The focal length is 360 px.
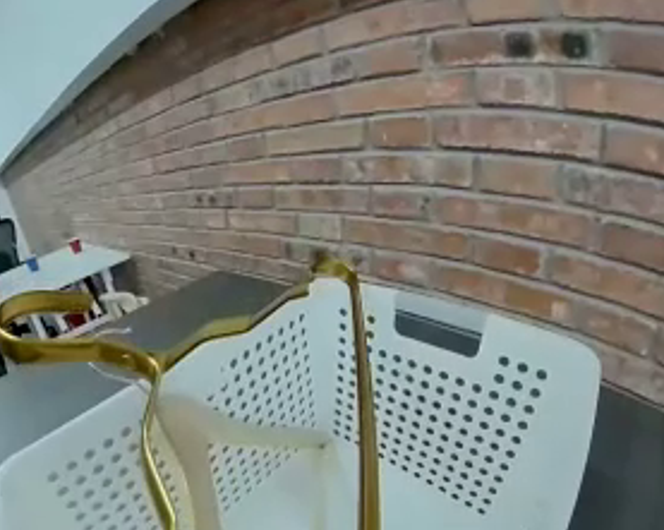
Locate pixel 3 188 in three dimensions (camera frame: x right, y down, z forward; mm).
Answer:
(-3125, -1002, 2691)

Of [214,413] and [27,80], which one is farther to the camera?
[27,80]

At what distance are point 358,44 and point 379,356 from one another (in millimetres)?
523

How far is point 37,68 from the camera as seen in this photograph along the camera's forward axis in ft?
3.466

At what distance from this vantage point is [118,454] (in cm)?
20.7

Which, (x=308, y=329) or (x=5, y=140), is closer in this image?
(x=308, y=329)

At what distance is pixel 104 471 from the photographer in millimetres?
197

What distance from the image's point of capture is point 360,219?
0.750 meters

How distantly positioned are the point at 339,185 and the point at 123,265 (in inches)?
47.36

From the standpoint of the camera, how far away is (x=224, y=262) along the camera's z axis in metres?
1.050

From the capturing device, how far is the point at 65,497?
0.170 meters

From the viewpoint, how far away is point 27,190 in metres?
2.269

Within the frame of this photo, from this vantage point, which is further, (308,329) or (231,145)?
(231,145)

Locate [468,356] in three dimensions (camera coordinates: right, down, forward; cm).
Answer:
(11.7, 7.0, 31.8)

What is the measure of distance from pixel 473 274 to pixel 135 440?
0.583 metres

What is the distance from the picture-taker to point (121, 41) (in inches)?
31.10

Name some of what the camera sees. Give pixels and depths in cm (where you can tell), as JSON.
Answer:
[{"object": "basket", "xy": [473, 420], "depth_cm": 32.5}, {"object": "gold hanger", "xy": [149, 447]}]

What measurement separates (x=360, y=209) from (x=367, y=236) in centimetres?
5.1
